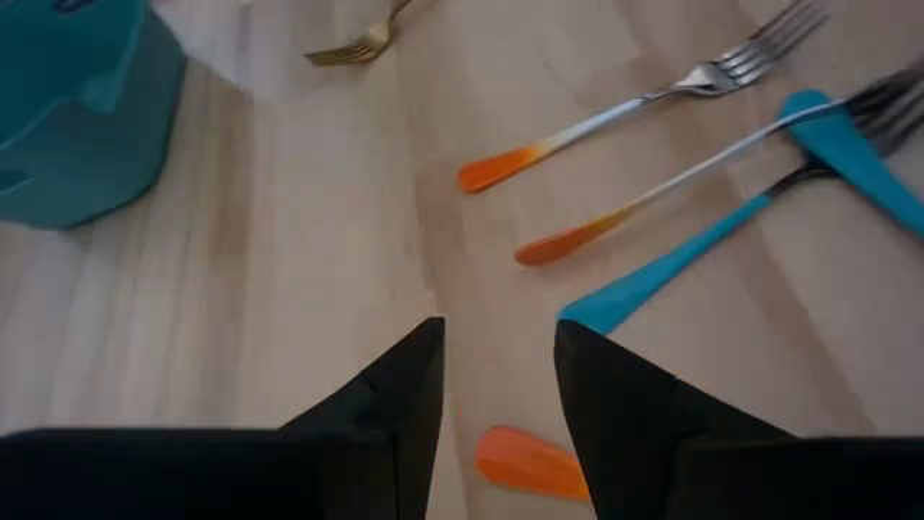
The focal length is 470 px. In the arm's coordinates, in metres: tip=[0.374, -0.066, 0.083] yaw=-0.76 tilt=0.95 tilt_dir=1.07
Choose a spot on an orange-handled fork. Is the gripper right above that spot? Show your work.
Orange-handled fork: pixel (529, 465)
Spot straight below the gripper: (568, 426)
Gap right in the image ~ -0.017 m
Gap up in the image ~ -0.013 m
Image right, in the arm's axes = (cos(yaw), sin(yaw)) = (cos(-0.76), sin(-0.76)) = (0.725, -0.689)
Image up, in the arm's axes = (-sin(yaw), cos(yaw)) = (0.689, 0.725)
Move = gap right * image right + gap up * image up = -0.017 * (0.725, -0.689) + (-0.013) * (0.689, 0.725) = (-0.021, 0.002) m
New position = tip + move = (0.374, -0.066) + (-0.021, 0.002) = (0.353, -0.064) m
Length of the move = sqrt((-0.021)**2 + 0.002**2) = 0.021 m
Lined up (within 0.02 m)? 0.021 >= 0.02, so no
